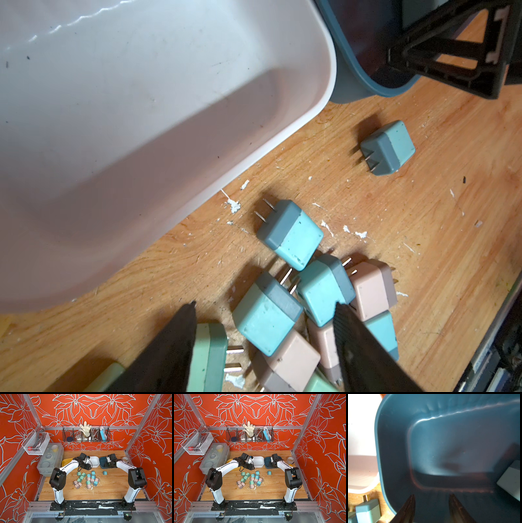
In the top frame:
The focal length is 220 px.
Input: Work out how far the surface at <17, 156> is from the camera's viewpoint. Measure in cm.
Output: Around 14.4 cm
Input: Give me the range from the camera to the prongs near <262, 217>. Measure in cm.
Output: Around 18.9 cm
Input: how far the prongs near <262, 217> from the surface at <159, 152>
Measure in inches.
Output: Around 3.8 in
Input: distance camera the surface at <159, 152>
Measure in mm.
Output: Around 174 mm
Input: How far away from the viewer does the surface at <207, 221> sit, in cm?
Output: Around 18.9 cm
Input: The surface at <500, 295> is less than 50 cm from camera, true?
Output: Yes
